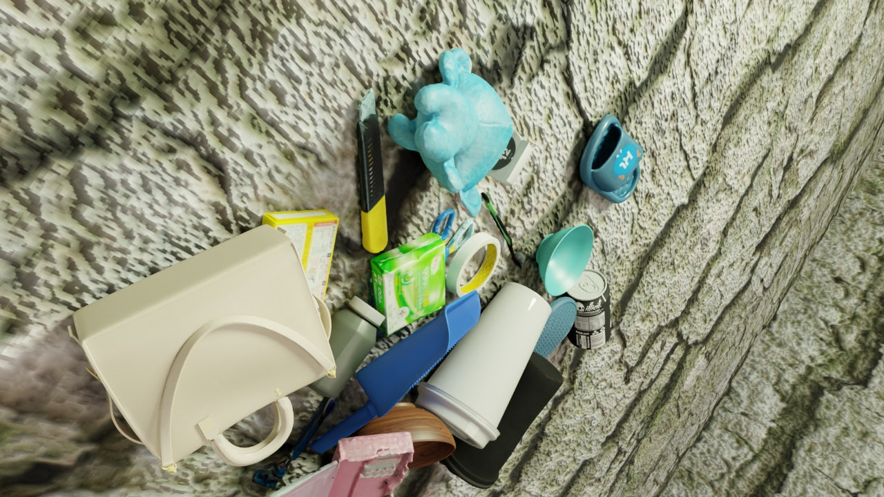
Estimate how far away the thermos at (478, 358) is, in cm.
91.3
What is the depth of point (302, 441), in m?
0.756
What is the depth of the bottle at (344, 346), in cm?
71.3
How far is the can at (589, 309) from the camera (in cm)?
111.8
